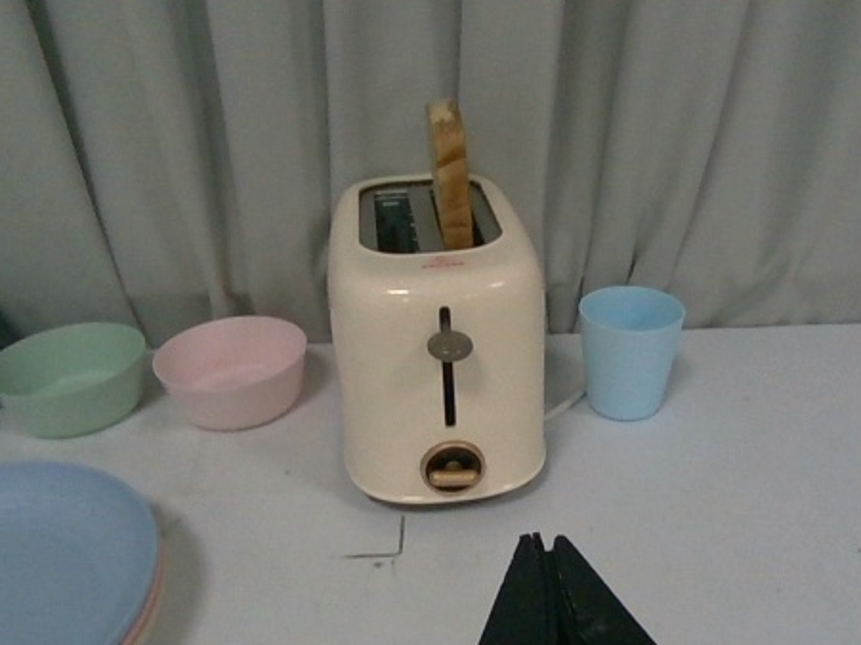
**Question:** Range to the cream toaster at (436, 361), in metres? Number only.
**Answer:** 0.429

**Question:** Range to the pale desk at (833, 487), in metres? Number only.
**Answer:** 0.512

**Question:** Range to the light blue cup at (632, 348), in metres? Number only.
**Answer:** 0.540

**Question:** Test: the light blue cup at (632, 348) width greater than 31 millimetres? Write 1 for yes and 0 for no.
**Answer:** 1

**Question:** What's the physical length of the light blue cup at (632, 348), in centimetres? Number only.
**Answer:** 10.4

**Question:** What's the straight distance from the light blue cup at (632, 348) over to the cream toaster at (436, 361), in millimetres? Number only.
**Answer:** 176

